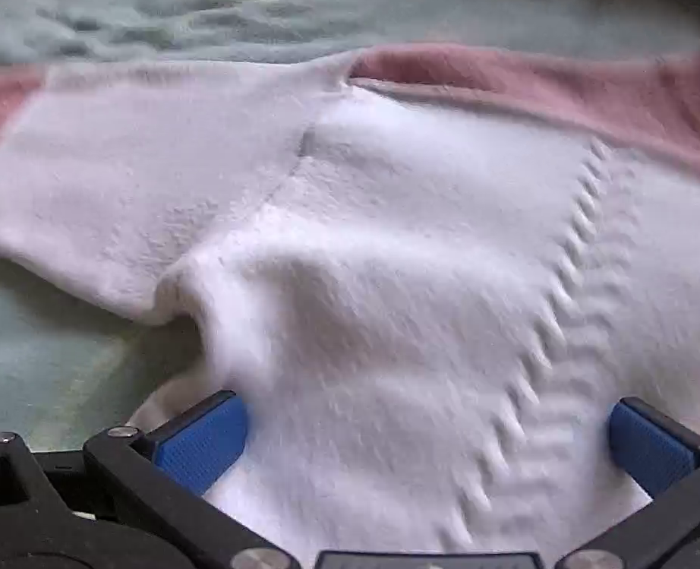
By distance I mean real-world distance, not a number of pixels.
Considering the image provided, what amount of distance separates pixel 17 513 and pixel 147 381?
10.3cm

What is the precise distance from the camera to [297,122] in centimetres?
22.6

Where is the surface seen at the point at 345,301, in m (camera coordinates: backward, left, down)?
(-0.166, 0.001, 0.005)

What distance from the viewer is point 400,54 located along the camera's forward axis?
248 millimetres

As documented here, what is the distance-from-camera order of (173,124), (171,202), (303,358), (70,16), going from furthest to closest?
(70,16), (173,124), (171,202), (303,358)

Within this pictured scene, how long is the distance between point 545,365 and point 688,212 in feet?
0.281

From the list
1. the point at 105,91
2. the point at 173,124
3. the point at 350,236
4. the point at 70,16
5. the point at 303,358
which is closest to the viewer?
the point at 303,358

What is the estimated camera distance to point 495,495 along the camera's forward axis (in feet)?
0.421

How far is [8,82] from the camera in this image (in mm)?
295

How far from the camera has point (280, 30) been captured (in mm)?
302

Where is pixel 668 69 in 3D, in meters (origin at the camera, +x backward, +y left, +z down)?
(-0.218, -0.144, -0.100)

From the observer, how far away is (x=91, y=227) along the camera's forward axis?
20.2cm

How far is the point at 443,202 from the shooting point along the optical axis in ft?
0.623

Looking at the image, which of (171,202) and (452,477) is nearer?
(452,477)

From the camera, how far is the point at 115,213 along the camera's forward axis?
20.5 cm

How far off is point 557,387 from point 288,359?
0.074 meters

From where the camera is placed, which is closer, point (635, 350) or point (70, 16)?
point (635, 350)

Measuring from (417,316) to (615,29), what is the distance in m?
0.235

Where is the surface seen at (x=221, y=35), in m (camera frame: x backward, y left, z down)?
(-0.307, 0.080, -0.145)

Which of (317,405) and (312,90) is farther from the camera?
(312,90)

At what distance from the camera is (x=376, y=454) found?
0.140 metres

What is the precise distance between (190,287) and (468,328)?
7.9 cm

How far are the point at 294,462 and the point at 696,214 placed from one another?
0.158m
